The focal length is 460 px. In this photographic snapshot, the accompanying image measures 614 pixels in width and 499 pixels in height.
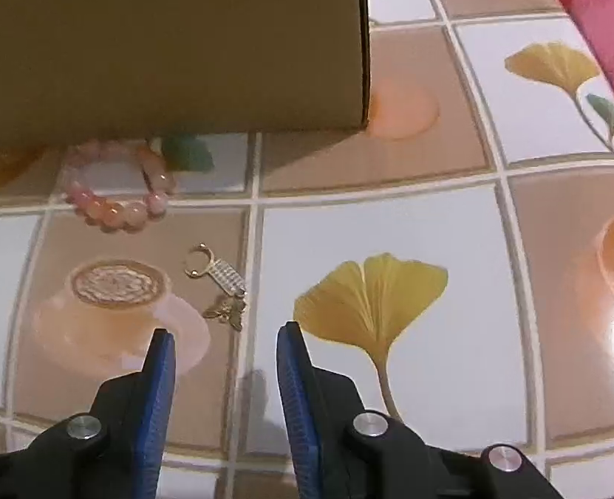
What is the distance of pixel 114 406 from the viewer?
81mm

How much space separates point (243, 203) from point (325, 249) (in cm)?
3.9

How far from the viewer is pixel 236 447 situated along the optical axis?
0.139m

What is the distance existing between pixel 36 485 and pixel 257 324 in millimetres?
105

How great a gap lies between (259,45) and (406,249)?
87mm

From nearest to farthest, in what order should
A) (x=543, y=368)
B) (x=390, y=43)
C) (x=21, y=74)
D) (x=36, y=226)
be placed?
(x=543, y=368)
(x=21, y=74)
(x=36, y=226)
(x=390, y=43)

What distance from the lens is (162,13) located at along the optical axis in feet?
0.428

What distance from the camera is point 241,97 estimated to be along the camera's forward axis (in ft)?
0.564

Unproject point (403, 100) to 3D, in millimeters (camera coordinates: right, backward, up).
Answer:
(44, -189, 64)

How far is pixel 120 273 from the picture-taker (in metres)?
0.169

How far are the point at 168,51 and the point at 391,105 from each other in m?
0.097

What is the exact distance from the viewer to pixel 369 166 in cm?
17.7

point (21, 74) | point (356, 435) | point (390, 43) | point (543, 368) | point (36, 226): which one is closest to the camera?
point (356, 435)

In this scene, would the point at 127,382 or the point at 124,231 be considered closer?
the point at 127,382

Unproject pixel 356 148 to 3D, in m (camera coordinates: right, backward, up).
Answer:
(0.021, -0.183, 0.041)

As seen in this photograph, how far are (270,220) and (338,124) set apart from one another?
0.051 m

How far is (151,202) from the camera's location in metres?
0.175

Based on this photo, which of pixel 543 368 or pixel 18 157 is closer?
pixel 543 368

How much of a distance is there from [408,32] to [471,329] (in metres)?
0.149

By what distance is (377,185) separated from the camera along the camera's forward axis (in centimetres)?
17.3

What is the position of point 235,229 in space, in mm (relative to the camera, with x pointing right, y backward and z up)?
(-28, -174, 8)

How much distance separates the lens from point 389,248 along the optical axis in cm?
16.0

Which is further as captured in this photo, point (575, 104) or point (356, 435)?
point (575, 104)
